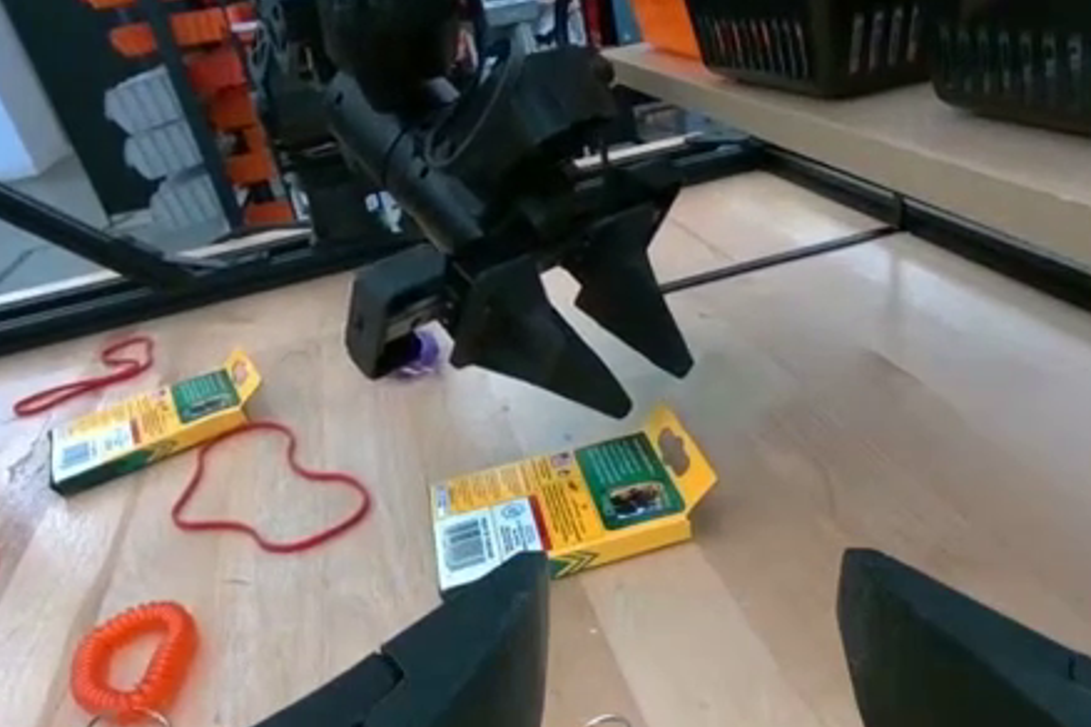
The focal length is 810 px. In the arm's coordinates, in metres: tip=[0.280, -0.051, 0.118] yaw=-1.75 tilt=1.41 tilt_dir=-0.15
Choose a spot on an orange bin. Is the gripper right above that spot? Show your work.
Orange bin: pixel (673, 28)
Going straight down, the gripper lands: below the image
Offset right in the image ~ 0.024 m
Offset up in the image ~ 0.338 m
Image right, in the arm's axes = (cos(yaw), sin(yaw)) = (cos(-1.75), sin(-1.75)) = (-0.178, -0.984)
Image up, in the arm's axes = (-sin(yaw), cos(yaw)) = (0.984, -0.178)
Move = offset right * image right + offset up * image up = 0.024 * (-0.178, -0.984) + 0.338 * (0.984, -0.178) = (0.328, -0.084) m
New position = tip + move = (0.280, -0.051) + (0.328, -0.084) = (0.608, -0.135) m
Distance to move = sqrt(0.328**2 + (-0.084)**2) = 0.339 m
Lined up (within 0.02 m)? 0.339 >= 0.02, so no
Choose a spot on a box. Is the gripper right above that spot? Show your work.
Box: pixel (591, 504)
Going straight down, the gripper lands: below the image
Offset right in the image ~ -0.038 m
Offset up in the image ~ 0.181 m
Image right, in the arm's axes = (cos(yaw), sin(yaw)) = (cos(-1.75), sin(-1.75)) = (-0.178, -0.984)
Image up, in the arm's axes = (-sin(yaw), cos(yaw)) = (0.984, -0.178)
Move = offset right * image right + offset up * image up = -0.038 * (-0.178, -0.984) + 0.181 * (0.984, -0.178) = (0.185, 0.005) m
New position = tip + move = (0.280, -0.051) + (0.185, 0.005) = (0.465, -0.046) m
Distance to move = sqrt(0.185**2 + 0.005**2) = 0.185 m
Lined up (within 0.02 m)? 0.185 >= 0.02, so no
